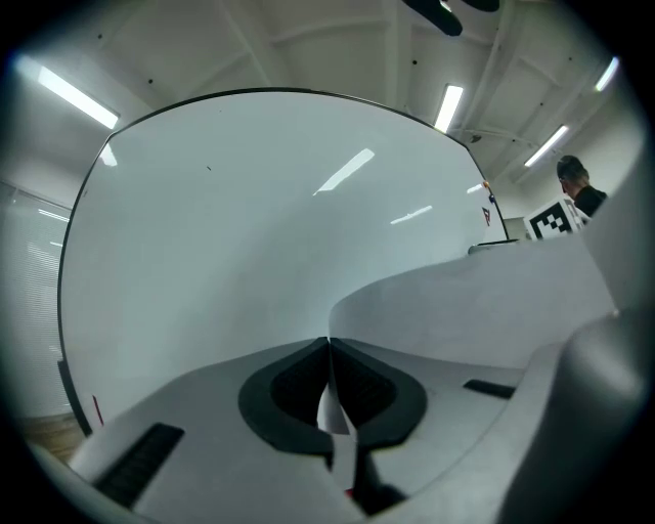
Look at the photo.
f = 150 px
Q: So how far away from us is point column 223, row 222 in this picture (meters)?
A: 0.156 m
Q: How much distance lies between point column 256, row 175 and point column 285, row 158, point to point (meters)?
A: 0.050 m
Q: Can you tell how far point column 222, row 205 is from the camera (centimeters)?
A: 15.6 cm
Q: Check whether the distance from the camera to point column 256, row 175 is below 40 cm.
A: Yes
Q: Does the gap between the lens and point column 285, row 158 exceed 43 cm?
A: No
